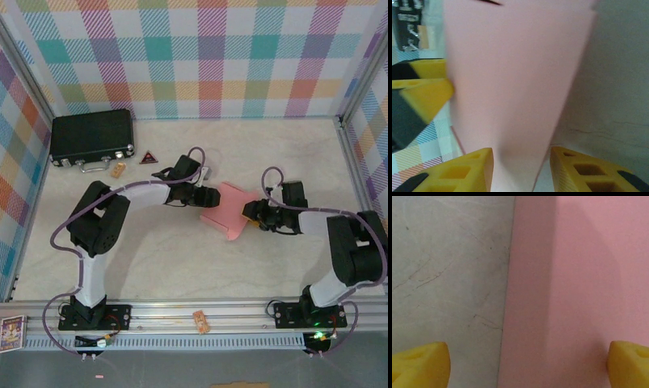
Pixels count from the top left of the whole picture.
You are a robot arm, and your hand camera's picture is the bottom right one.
Q: Operator question: is the paper box at (628, 264) to the gripper's left in this view? (Y/N)
A: N.
Q: How far ahead along the tool axis is the paper box at (628, 264) from the TCP?
A: Roughly 0.027 m.
Q: Camera frame question: should the TCP go up or down to point at the paper box at (628, 264)?
A: Up.
